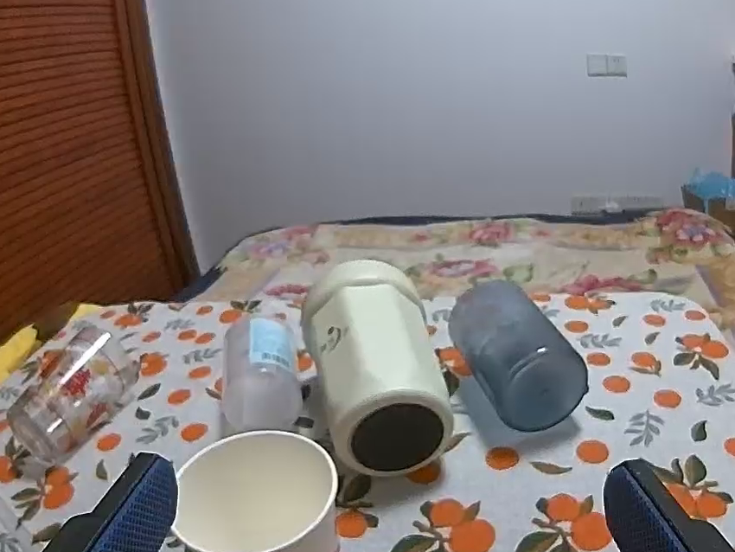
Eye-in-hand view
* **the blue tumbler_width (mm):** 62
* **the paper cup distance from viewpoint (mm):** 227
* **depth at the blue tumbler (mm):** 307
